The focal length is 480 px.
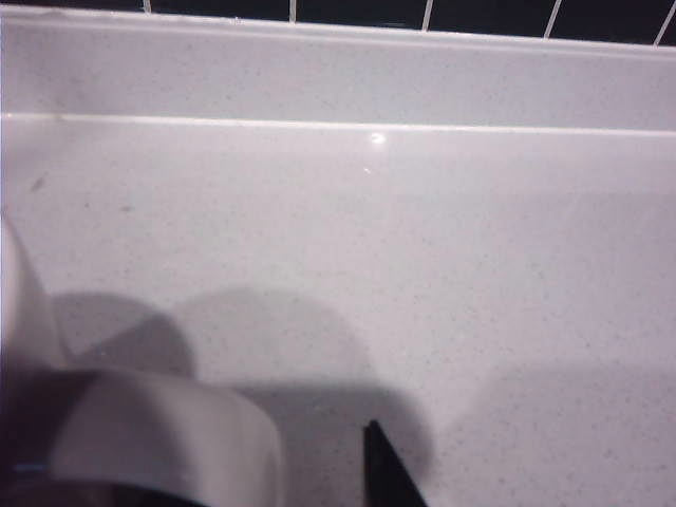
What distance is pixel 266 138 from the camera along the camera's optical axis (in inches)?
11.23

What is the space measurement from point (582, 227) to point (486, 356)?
0.366 feet

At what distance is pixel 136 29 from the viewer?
253 mm

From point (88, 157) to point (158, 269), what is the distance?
0.318 ft

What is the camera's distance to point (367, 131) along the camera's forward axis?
303 mm

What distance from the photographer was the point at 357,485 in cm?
14.1

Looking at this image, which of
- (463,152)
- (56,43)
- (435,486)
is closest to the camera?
(435,486)

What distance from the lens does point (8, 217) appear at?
21.2 centimetres

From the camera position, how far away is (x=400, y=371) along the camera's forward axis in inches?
6.80

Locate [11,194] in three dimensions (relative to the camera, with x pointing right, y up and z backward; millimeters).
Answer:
(-154, 27, -223)

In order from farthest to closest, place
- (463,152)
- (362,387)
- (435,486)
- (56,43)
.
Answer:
1. (463,152)
2. (56,43)
3. (362,387)
4. (435,486)

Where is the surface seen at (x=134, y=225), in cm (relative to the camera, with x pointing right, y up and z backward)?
(-9.4, 1.2, -21.7)

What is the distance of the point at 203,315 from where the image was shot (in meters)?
0.18

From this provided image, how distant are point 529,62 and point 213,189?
0.667 ft

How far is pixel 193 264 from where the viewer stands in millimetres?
202

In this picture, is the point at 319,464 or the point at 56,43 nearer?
the point at 319,464

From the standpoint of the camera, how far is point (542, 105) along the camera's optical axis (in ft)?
1.03

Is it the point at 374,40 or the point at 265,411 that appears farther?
the point at 374,40

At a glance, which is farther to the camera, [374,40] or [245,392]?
[374,40]

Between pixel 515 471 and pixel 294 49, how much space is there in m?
0.23

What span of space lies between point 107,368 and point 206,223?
0.276 feet

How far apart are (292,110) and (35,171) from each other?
5.53 inches

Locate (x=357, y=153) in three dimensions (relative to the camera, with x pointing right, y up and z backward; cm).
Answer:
(0.8, 5.8, -28.4)
